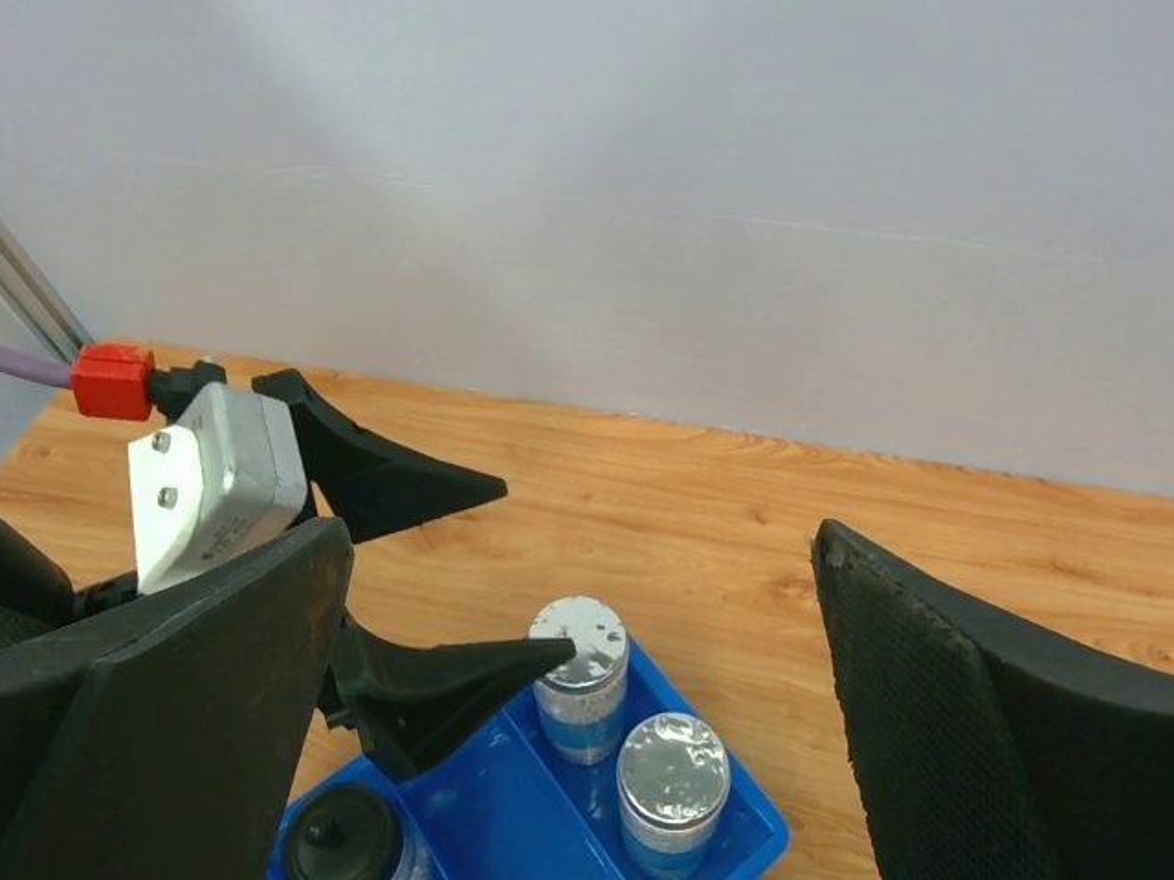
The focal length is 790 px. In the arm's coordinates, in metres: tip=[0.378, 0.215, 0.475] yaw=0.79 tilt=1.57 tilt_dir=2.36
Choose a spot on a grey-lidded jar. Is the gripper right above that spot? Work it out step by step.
Grey-lidded jar: pixel (580, 692)
Where the gripper would land: below the picture
Error right in the picture ≈ -0.021 m
Error up in the picture ≈ 0.096 m
Picture right, in the arm's axes = (cos(yaw), sin(yaw)) = (cos(0.79), sin(0.79)) = (0.704, 0.710)
Picture up, in the arm's axes = (-sin(yaw), cos(yaw)) = (-0.710, 0.704)
Move = error right × picture right + error up × picture up = -0.021 × (0.704, 0.710) + 0.096 × (-0.710, 0.704) = (-0.083, 0.053) m
Target = tip + move = (0.378, 0.215) + (-0.083, 0.053) = (0.295, 0.268) m
Length of the move = √((-0.083)² + 0.053²) = 0.098 m
Lined up (within 0.02 m)? 0.098 ≥ 0.02, so no
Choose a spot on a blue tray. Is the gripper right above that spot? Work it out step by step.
Blue tray: pixel (510, 807)
Where the gripper would land: below the picture
Error right in the picture ≈ -0.074 m
Error up in the picture ≈ 0.068 m
Picture right, in the arm's axes = (cos(yaw), sin(yaw)) = (cos(0.79), sin(0.79)) = (0.704, 0.710)
Picture up, in the arm's axes = (-sin(yaw), cos(yaw)) = (-0.710, 0.704)
Move = error right × picture right + error up × picture up = -0.074 × (0.704, 0.710) + 0.068 × (-0.710, 0.704) = (-0.100, -0.005) m
Target = tip + move = (0.378, 0.215) + (-0.100, -0.005) = (0.278, 0.210) m
Length of the move = √((-0.100)² + (-0.005)²) = 0.100 m
Lined up (within 0.02 m)? 0.100 ≥ 0.02, so no
